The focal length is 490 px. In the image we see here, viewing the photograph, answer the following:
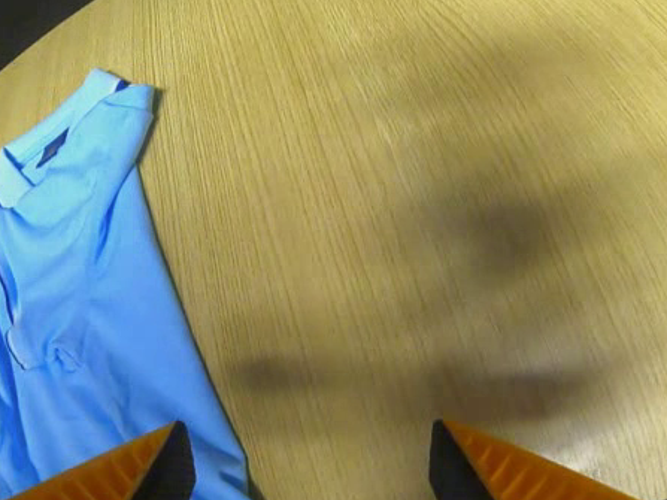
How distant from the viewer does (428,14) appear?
257 mm

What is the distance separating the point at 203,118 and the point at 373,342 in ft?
0.640

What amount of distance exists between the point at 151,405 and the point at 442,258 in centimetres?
17.2

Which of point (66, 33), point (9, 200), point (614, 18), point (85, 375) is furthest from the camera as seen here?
point (66, 33)

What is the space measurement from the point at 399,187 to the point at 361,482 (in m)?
0.160

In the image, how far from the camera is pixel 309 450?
0.679 ft

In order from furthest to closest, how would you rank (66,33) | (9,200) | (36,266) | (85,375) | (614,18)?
(66,33) > (9,200) > (36,266) > (85,375) > (614,18)

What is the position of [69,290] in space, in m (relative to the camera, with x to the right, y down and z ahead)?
(-0.174, 0.032, 0.283)

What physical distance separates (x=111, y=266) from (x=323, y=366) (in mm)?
154

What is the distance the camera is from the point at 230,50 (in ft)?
1.007

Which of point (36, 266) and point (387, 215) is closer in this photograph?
point (387, 215)

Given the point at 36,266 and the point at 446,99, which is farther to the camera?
the point at 36,266

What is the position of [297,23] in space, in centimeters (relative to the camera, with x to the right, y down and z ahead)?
(-2.2, -17.5, 29.2)

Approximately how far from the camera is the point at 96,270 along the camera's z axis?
0.917ft

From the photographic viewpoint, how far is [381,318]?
0.706 ft

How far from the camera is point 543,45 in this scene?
0.738 feet

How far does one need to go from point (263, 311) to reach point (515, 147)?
0.155 meters

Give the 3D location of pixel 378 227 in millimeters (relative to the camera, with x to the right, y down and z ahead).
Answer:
(22, -12, 229)

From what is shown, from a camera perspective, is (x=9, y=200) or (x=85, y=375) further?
(x=9, y=200)

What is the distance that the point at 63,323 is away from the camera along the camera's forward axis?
27.7cm

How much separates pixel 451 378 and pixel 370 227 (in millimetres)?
89

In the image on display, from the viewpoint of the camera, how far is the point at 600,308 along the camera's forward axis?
0.597 feet

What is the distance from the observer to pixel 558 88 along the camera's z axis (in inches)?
8.49
